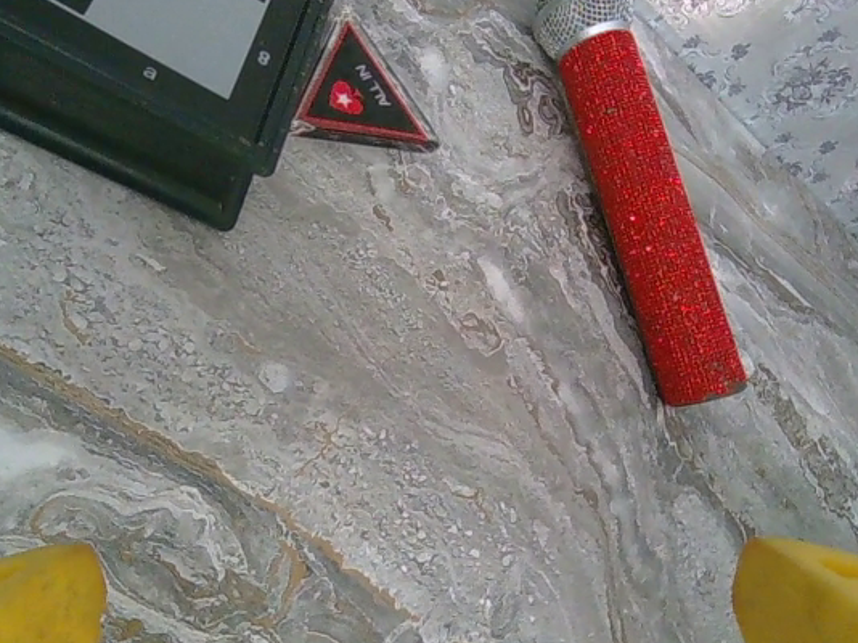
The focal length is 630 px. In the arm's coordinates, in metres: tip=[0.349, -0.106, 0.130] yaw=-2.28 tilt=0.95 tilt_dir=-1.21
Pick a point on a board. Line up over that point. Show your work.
Board: pixel (192, 20)
Spot straight below the gripper: (196, 573)
Error right in the image ≈ -0.032 m
Error up in the image ≈ 0.151 m
Image right, in the arm's axes = (cos(yaw), sin(yaw)) = (cos(-2.28), sin(-2.28)) = (-0.651, -0.759)
Image up, in the arm's axes = (-sin(yaw), cos(yaw)) = (0.759, -0.651)
Move = error right × image right + error up × image up = -0.032 × (-0.651, -0.759) + 0.151 × (0.759, -0.651) = (0.135, -0.074) m
Goal = tip + move = (0.349, -0.106) + (0.135, -0.074) = (0.484, -0.180) m
Distance to move = √(0.135² + (-0.074)²) = 0.154 m
Lined up before moving (within 0.02 m)? 0.154 ≥ 0.02, so no
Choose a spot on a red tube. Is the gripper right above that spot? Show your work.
Red tube: pixel (648, 227)
Spot straight below the gripper: (196, 573)
Error right in the image ≈ 0.188 m
Error up in the image ≈ 0.156 m
Image right, in the arm's axes = (cos(yaw), sin(yaw)) = (cos(-2.28), sin(-2.28)) = (-0.651, -0.759)
Image up, in the arm's axes = (-sin(yaw), cos(yaw)) = (0.759, -0.651)
Move = error right × image right + error up × image up = 0.188 × (-0.651, -0.759) + 0.156 × (0.759, -0.651) = (-0.004, -0.244) m
Goal = tip + move = (0.349, -0.106) + (-0.004, -0.244) = (0.345, -0.350) m
Distance to move = √((-0.004)² + (-0.244)²) = 0.244 m
Lined up (within 0.02 m)? 0.244 ≥ 0.02, so no
